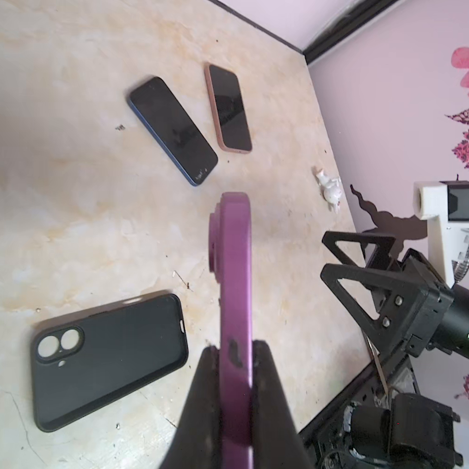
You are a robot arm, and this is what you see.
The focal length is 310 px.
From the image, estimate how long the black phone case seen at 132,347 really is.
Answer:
14.8 cm
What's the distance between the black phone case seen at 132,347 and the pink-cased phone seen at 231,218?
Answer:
29.3 cm
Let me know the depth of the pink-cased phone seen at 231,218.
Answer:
7.7 cm
